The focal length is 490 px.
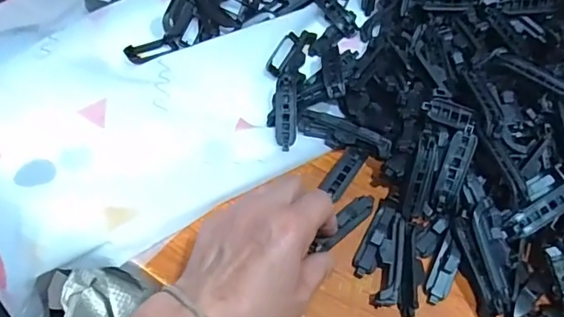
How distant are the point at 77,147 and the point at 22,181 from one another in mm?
50

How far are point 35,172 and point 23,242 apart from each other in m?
0.06

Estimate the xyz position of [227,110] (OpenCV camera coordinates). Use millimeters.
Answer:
(-51, -44, 451)

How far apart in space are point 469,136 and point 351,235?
121 mm

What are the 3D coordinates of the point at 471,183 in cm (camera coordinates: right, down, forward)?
(15.2, 2.0, 39.6)

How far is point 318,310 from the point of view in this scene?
0.36 metres

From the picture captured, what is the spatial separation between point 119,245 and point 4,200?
106 millimetres

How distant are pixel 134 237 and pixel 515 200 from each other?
0.964 feet

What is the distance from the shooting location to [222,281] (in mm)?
295

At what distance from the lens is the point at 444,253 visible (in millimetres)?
381

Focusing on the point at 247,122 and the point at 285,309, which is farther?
the point at 247,122

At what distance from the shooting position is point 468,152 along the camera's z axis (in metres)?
0.39

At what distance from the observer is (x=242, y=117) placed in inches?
17.85

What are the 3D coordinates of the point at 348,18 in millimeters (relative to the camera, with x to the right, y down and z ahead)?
(72, -153, 534)

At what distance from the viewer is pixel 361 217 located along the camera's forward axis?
0.40m

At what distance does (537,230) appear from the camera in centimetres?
38.7

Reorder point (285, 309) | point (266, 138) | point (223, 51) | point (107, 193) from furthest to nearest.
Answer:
1. point (223, 51)
2. point (266, 138)
3. point (107, 193)
4. point (285, 309)

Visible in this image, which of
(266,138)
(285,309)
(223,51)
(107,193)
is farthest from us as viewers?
(223,51)

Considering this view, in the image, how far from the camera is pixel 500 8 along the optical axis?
46.6 centimetres

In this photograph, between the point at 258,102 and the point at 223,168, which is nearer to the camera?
the point at 223,168

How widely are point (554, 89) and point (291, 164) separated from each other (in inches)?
9.22

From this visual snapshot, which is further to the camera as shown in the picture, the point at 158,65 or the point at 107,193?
the point at 158,65

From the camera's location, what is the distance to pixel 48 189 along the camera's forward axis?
0.40 meters
